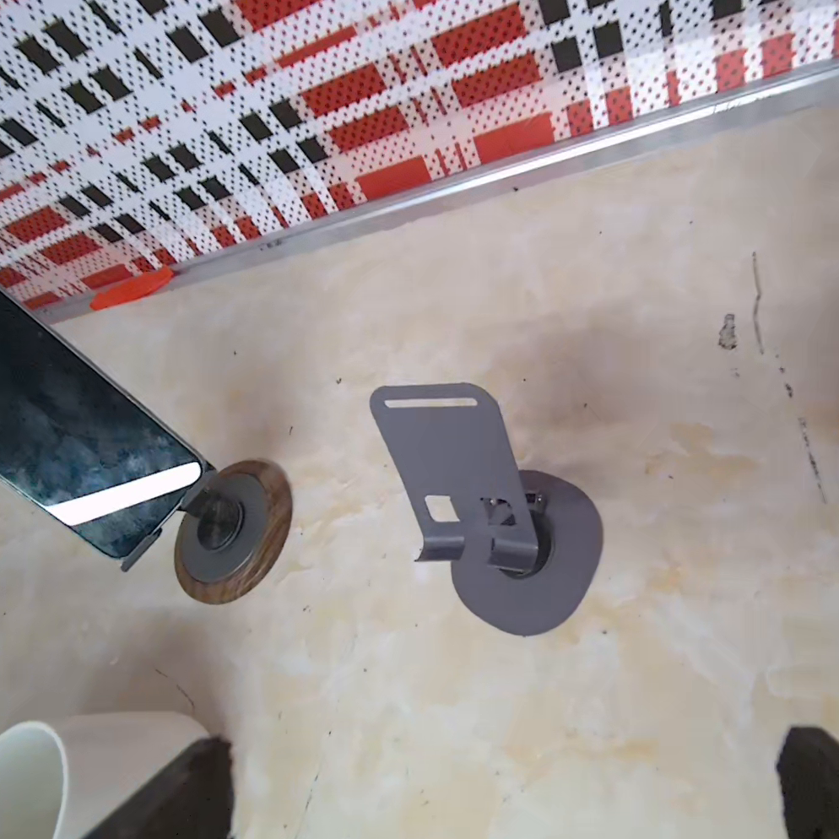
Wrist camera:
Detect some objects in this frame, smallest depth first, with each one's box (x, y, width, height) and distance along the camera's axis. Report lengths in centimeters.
1. gray metal phone stand: [371, 383, 232, 253], 25.5 cm
2. round wooden phone stand: [174, 459, 118, 145], 37.4 cm
3. orange plastic piece: [90, 268, 84, 43], 59.3 cm

